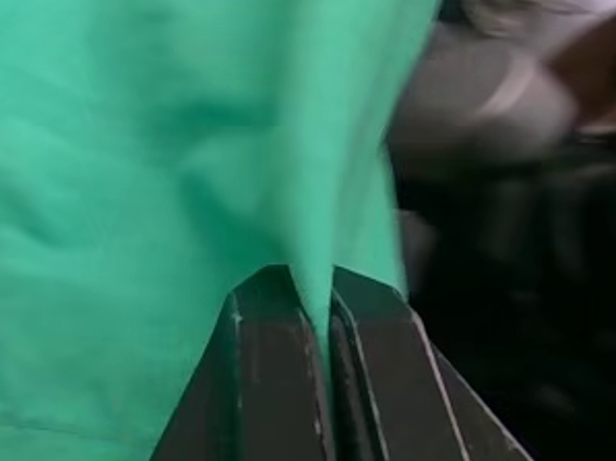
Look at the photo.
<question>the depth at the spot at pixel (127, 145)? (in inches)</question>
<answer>4.7</answer>
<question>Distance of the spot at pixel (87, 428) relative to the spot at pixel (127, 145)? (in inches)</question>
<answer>1.7</answer>
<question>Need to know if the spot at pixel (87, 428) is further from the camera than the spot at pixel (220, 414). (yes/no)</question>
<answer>Yes.</answer>
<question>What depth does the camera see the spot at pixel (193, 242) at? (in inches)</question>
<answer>4.3</answer>
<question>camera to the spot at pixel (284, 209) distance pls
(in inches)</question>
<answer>3.5</answer>
